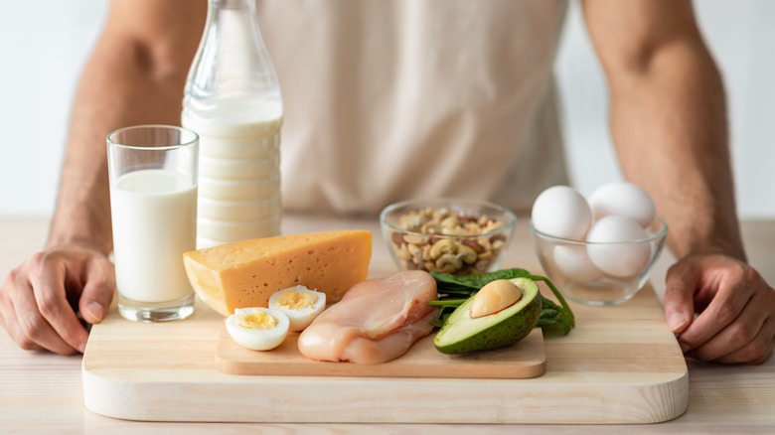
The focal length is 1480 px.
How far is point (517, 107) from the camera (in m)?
1.488
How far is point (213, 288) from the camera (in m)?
1.106
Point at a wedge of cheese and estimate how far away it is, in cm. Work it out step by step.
Position in the image: (278, 267)
Edge pixels: (189, 279), (370, 255)
Apparent size = √((370 - 189)² + (279 - 255)²) = 183 px
True size ≈ 13.8 cm
Depth = focal length × true size / apparent size = 1480 × 13.8 / 183 = 111.6 cm
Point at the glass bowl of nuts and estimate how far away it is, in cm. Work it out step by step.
Position in the image: (447, 234)
Edge pixels: (383, 232), (512, 235)
Apparent size = √((512 - 383)² + (235 - 232)²) = 129 px
True size ≈ 10.6 cm
Depth = focal length × true size / apparent size = 1480 × 10.6 / 129 = 121.6 cm
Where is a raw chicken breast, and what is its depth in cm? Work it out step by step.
Position in the image: (374, 321)
Edge pixels: (301, 353), (435, 292)
Apparent size = √((435 - 301)² + (353 - 292)²) = 147 px
True size ≈ 10.6 cm
Depth = focal length × true size / apparent size = 1480 × 10.6 / 147 = 106.7 cm
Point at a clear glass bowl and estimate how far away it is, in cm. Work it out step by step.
Position in the image: (589, 274)
Edge pixels: (543, 267), (656, 260)
Apparent size = √((656 - 543)² + (267 - 260)²) = 113 px
True size ≈ 8.9 cm
Depth = focal length × true size / apparent size = 1480 × 8.9 / 113 = 116.6 cm
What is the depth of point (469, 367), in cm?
104.4
